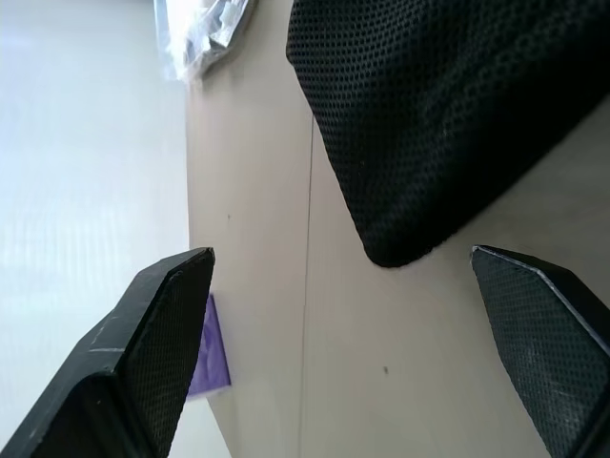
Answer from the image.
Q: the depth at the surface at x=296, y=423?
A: Approximately 0.269 meters.
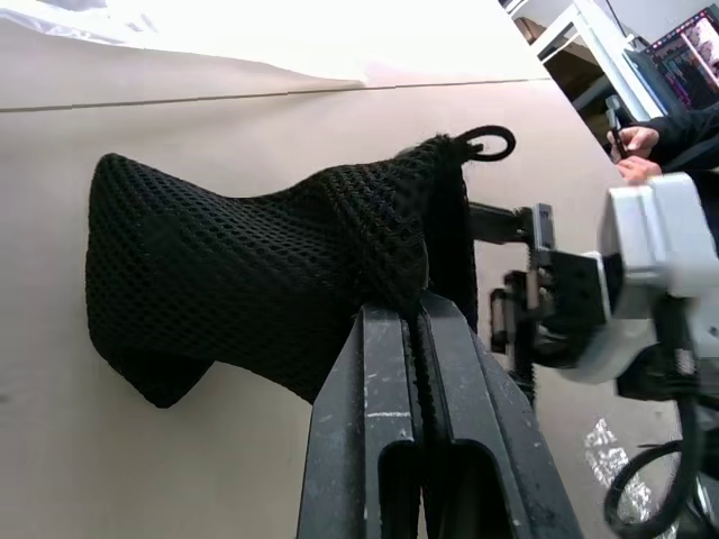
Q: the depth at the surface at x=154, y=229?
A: Approximately 0.123 meters.
